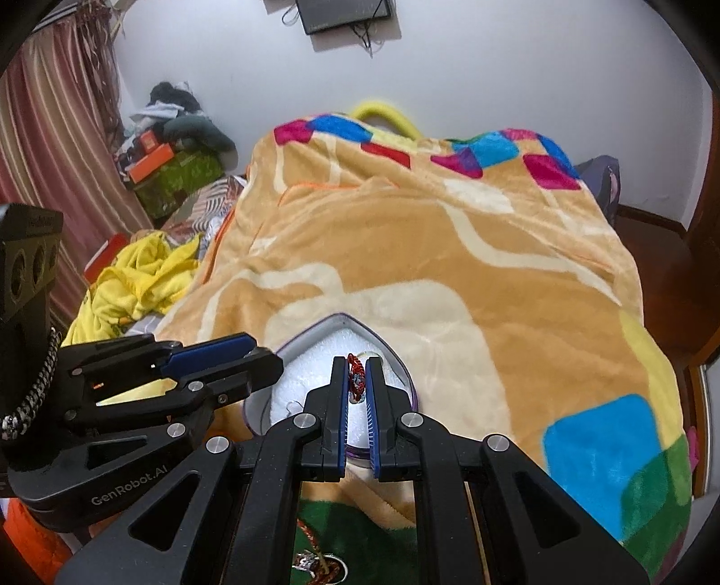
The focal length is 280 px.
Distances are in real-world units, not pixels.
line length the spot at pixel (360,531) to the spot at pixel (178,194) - 1404 mm
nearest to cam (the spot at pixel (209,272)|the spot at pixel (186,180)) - the spot at pixel (209,272)
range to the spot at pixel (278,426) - 73 mm
